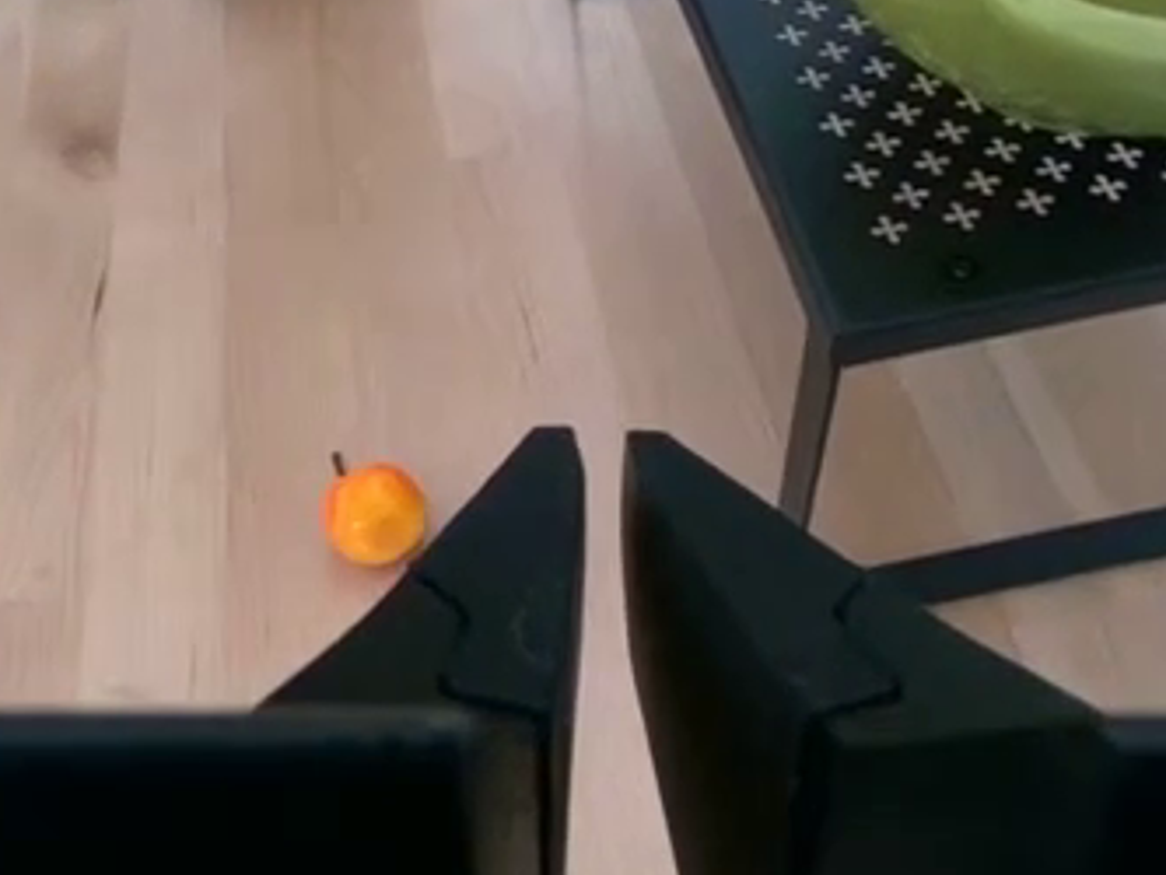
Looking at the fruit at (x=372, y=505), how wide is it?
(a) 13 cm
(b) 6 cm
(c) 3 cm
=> (c)
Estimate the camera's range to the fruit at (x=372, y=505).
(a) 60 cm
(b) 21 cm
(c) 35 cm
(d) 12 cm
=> (c)
